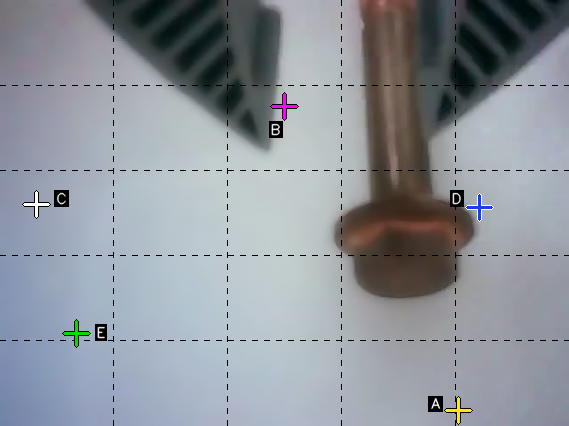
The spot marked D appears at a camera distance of 18.0 centimetres.
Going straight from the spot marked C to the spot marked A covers 22.2 centimetres.
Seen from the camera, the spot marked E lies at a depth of 19.3 centimetres.
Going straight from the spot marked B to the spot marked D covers 9.7 centimetres.
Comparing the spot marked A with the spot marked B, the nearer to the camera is the spot marked B.
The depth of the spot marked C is 17.8 centimetres.
